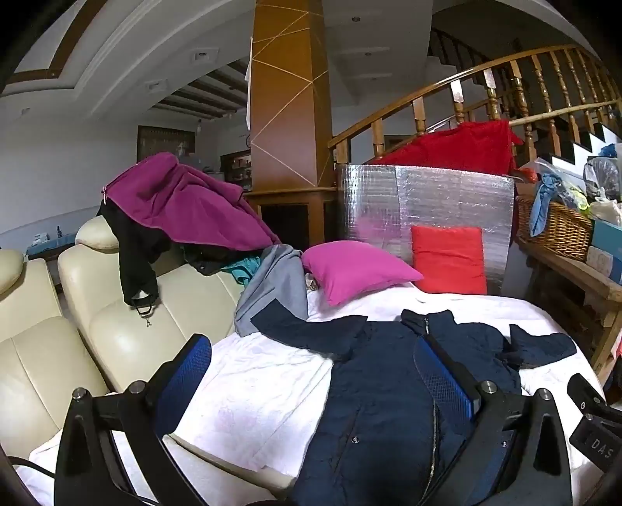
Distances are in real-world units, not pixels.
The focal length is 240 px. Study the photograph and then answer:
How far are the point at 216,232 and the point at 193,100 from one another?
4036 millimetres

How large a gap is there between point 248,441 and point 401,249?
1164 millimetres

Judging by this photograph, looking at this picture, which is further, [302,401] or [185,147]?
[185,147]

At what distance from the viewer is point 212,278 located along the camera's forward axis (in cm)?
76.0

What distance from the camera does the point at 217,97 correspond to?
3231mm

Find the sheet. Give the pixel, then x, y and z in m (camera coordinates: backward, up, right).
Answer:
[249,389], at (-0.502, -0.295, -0.146)

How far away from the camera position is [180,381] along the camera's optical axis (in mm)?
77

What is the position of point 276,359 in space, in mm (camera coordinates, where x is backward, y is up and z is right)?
(-613, -258, -93)

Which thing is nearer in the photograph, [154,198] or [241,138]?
[154,198]

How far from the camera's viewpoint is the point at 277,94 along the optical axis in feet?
3.32

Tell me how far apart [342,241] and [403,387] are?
65.5 cm

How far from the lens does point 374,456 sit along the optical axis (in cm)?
30.2

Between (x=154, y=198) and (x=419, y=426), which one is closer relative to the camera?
(x=419, y=426)

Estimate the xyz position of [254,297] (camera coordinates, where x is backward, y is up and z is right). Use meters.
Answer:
(-0.818, -0.113, -0.199)

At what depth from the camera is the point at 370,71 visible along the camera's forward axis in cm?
291.2

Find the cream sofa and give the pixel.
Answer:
(46,350)

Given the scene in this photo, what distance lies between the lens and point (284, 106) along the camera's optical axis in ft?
3.37

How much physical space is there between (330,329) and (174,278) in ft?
1.65

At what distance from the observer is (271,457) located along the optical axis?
0.33 metres
